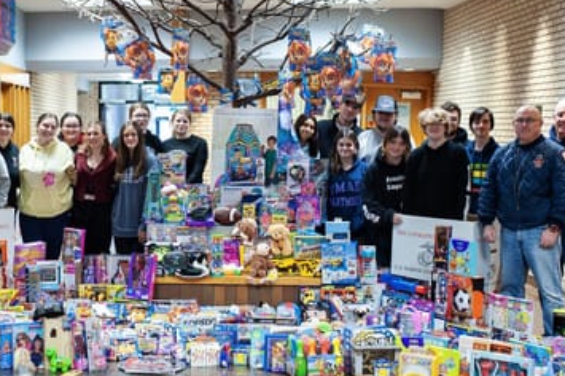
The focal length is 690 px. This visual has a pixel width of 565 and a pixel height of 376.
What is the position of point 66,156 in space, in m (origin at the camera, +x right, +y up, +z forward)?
(-1.64, 0.24, 5.20)

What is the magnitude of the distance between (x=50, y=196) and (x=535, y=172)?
342 centimetres

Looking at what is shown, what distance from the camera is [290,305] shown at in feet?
14.7

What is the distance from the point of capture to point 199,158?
5492 millimetres

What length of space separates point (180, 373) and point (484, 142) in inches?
126

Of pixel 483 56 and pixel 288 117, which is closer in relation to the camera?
pixel 288 117

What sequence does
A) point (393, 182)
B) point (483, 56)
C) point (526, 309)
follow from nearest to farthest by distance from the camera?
point (526, 309) < point (393, 182) < point (483, 56)

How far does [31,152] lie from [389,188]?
8.80 ft

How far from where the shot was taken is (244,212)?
15.5ft

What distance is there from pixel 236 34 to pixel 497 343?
2470 millimetres

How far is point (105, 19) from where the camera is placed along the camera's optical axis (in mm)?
4594

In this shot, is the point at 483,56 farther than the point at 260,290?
Yes

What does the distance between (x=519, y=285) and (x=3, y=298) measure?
11.1 feet

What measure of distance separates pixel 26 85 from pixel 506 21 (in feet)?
22.3

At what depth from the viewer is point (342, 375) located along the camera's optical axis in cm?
401

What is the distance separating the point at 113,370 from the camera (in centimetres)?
405

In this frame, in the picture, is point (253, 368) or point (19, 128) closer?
point (253, 368)

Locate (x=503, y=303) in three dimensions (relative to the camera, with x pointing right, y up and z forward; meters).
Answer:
(1.30, -0.68, 4.18)

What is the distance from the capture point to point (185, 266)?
4.55 meters

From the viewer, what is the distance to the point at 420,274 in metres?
4.61

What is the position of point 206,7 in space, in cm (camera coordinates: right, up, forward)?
(-108, 256, 966)

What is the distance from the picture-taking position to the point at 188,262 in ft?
15.0

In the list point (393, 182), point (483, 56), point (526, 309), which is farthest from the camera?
point (483, 56)
